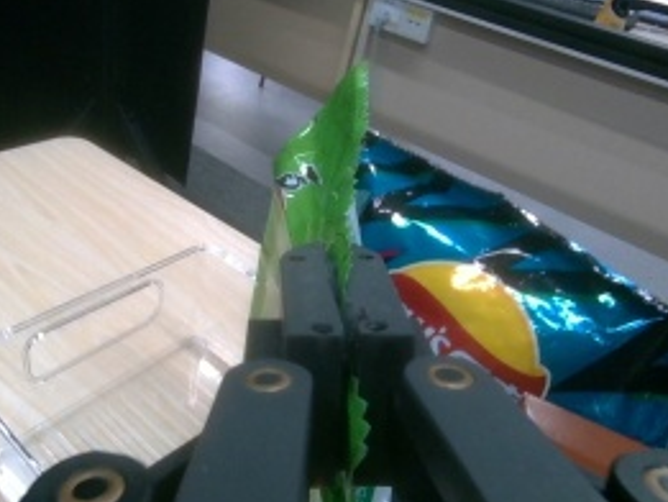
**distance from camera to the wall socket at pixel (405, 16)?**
about 139.4cm

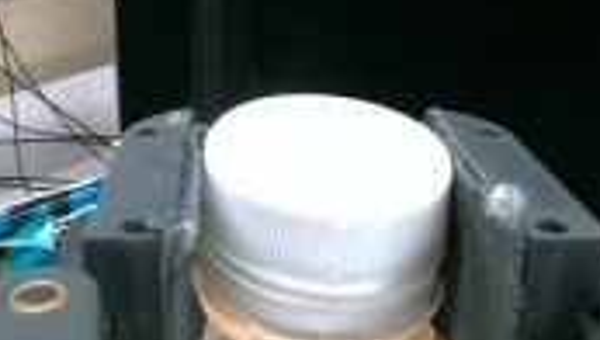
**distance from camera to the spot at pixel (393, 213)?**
about 8.3cm

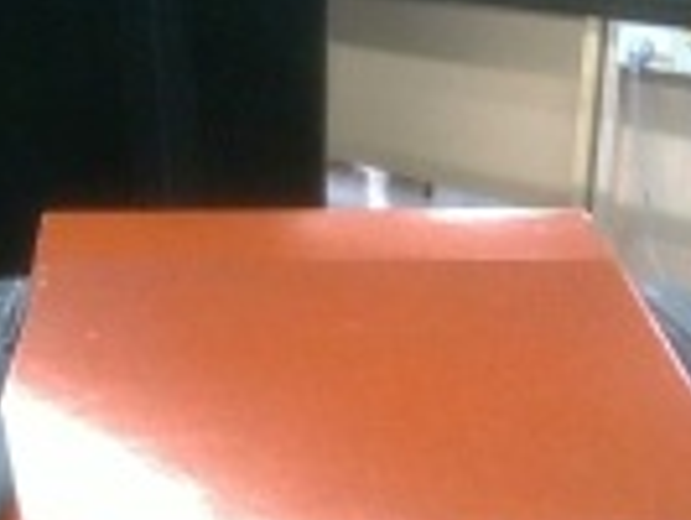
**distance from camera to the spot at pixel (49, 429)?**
about 7.7cm

